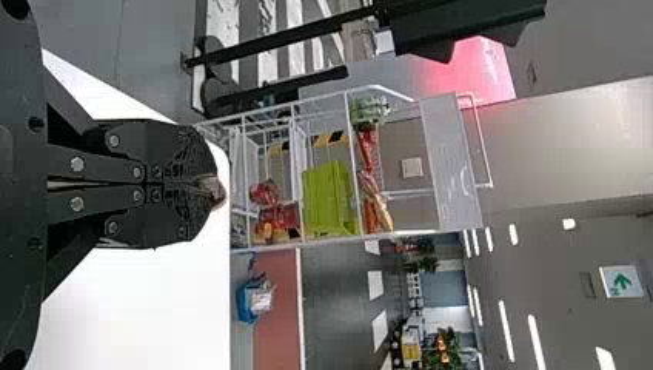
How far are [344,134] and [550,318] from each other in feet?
14.174

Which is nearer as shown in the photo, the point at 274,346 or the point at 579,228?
the point at 274,346

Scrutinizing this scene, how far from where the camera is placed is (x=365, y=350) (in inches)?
208.87

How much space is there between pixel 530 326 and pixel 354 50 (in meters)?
6.003

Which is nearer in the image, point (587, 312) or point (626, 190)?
point (626, 190)

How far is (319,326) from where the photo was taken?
136.90 inches

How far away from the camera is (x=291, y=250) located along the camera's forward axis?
3.063m

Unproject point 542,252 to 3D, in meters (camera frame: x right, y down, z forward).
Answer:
(2.939, 0.932, 4.495)

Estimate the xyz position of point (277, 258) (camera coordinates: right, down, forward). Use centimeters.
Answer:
(-40.7, 62.5, 279.1)

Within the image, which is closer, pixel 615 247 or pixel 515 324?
pixel 615 247

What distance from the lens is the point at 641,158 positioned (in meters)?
1.788

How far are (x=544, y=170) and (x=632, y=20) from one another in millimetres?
1318

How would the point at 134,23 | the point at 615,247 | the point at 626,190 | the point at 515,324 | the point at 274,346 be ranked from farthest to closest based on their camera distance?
1. the point at 515,324
2. the point at 615,247
3. the point at 274,346
4. the point at 626,190
5. the point at 134,23

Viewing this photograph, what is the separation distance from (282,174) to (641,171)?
2.085m

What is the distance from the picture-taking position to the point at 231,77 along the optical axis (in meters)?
2.355

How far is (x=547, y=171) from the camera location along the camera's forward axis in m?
1.905

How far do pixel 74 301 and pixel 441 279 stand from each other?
13381mm

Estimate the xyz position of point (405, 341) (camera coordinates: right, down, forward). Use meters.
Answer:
(1.874, 3.744, 7.864)

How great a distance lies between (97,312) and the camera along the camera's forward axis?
1.277 ft

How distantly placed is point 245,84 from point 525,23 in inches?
74.08

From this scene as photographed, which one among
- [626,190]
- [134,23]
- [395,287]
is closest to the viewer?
[134,23]

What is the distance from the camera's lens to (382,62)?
2494 millimetres

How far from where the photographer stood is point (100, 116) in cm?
43.1
